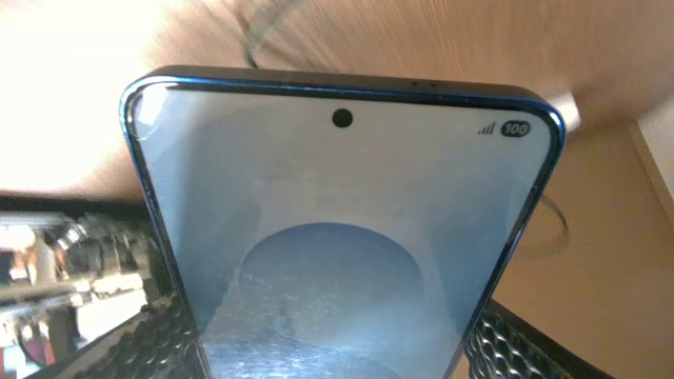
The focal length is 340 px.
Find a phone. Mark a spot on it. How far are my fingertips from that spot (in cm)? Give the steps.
Where the fingertips would meet: at (334, 311), depth ≈ 9.5 cm
Phone: at (342, 187), depth ≈ 6.2 cm
Ahead = object depth - fingertip depth = 6.2 - 9.5 = -3.3 cm
Right of the fingertips ≈ 0.2 cm
Down from the fingertips ≈ -3.4 cm
Distance = √(ahead² + right² + down²) = √((-3.3)² + 0.2² + (-3.4)²) = 4.7 cm
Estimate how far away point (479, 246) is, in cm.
6.9
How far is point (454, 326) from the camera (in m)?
0.084
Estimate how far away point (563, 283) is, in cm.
73.7
